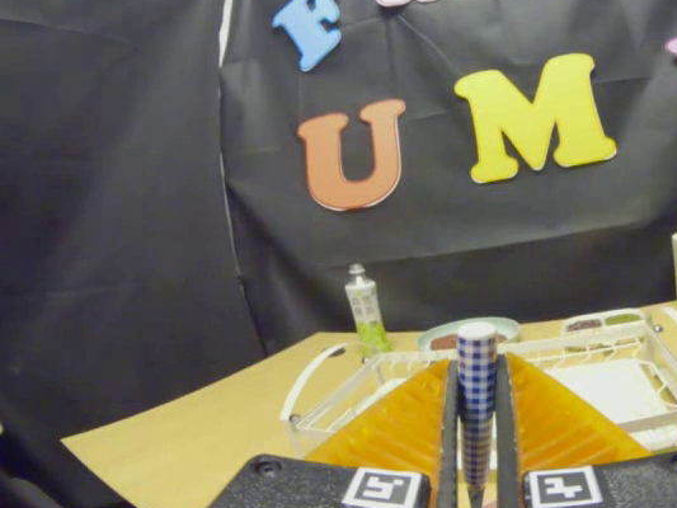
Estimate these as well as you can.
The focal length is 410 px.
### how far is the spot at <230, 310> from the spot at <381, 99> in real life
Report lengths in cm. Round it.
roughly 79 cm

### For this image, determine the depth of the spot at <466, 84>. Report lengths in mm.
roughly 893 mm

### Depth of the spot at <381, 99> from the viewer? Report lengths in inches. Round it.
roughly 39 in

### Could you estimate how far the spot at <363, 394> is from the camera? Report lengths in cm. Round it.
roughly 57 cm

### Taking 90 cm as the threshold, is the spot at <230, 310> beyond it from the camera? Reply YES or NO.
YES

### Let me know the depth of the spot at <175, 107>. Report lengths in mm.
roughly 1063 mm

